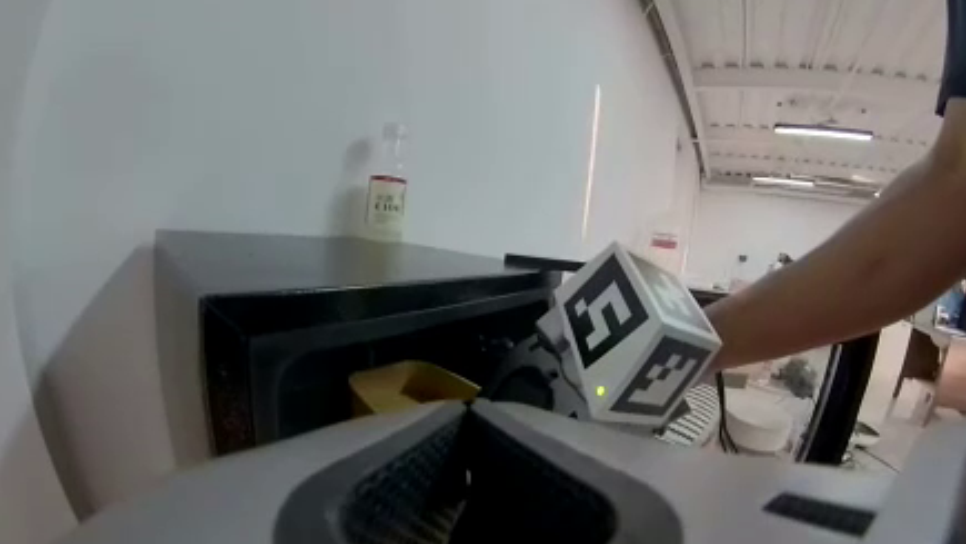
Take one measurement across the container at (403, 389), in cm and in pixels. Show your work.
Real size ≈ 11.9 cm
Opposite edges: (353, 394), (460, 376)
Apparent size = √((460 − 353)² + (394 − 376)²) = 109 px
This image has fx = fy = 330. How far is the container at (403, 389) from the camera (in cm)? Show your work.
Depth = focal length × real size ÷ apparent size = 330 × 11.9 ÷ 109 = 36.0 cm
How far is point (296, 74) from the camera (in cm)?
45.0
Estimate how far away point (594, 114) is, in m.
1.31
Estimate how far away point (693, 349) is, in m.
0.16
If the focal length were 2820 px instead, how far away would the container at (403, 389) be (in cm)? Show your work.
Depth = focal length × real size ÷ apparent size = 2820 × 11.9 ÷ 109 = 307.9 cm
